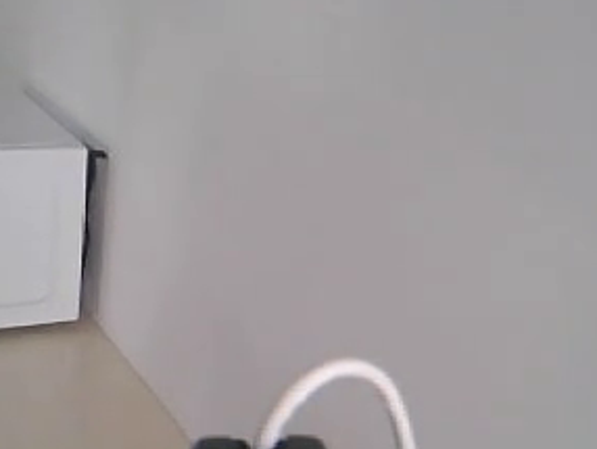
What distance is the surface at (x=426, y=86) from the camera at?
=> approximately 76.0 cm
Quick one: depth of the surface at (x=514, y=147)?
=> approximately 68.4 cm
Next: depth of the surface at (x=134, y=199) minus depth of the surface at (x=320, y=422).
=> approximately 35.3 cm
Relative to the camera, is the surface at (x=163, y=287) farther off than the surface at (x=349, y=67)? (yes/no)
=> yes
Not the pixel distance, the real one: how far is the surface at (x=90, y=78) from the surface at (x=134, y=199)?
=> approximately 21.1 cm
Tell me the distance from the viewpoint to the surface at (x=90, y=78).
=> approximately 137.9 cm
